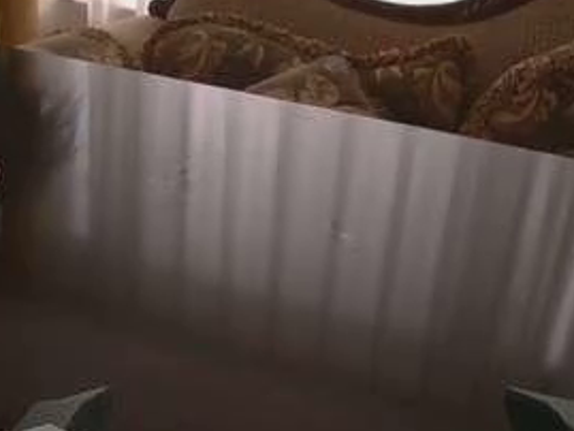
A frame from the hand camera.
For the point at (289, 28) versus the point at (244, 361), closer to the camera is the point at (244, 361).
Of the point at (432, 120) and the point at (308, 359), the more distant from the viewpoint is the point at (432, 120).
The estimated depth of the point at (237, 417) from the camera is 0.307 meters.
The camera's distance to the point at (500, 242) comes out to 0.469 meters.
